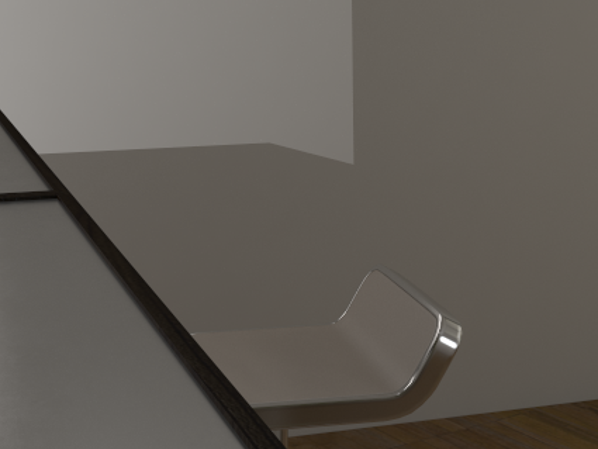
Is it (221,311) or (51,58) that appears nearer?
(51,58)

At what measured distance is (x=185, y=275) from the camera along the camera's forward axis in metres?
3.53

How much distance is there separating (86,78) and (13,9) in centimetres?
26

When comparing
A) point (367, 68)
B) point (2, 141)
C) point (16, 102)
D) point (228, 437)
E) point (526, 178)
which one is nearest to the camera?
point (228, 437)

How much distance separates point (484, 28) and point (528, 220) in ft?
2.00

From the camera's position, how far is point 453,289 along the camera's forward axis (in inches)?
150

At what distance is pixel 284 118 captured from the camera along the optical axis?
3.53 meters

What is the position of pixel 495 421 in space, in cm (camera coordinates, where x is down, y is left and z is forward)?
(60, -60, 386)

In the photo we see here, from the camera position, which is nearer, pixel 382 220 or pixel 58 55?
pixel 58 55

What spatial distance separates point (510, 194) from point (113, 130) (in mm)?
1236

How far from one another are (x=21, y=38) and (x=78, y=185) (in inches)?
16.6

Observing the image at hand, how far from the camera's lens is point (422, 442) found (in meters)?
3.69

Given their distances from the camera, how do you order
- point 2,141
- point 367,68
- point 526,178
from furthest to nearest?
point 526,178
point 367,68
point 2,141

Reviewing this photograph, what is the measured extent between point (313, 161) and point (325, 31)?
0.37 meters

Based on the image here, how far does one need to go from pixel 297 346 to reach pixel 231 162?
144cm

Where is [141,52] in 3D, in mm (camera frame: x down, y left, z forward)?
(-467, 428, 3367)

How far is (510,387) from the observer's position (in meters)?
3.94

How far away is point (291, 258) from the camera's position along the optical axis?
3624 mm

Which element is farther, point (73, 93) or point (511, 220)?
point (511, 220)

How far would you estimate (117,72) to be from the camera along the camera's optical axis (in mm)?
3357

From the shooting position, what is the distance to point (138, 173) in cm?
343

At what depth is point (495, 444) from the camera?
145 inches

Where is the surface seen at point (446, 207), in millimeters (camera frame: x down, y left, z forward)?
(-52, -443, 3751)
